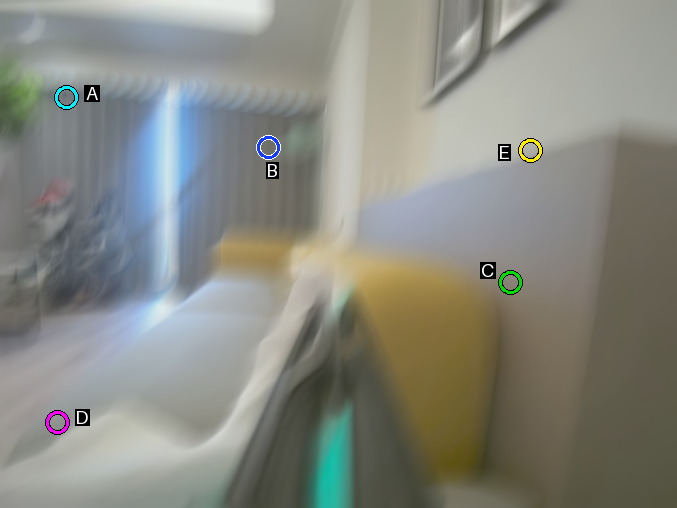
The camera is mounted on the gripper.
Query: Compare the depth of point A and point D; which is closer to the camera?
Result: point D
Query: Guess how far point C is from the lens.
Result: 64.0 cm
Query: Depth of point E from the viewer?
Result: 102.1 cm
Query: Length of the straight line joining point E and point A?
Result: 420.2 cm
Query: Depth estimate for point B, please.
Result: 380.9 cm
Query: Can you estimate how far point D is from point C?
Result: 87.7 cm
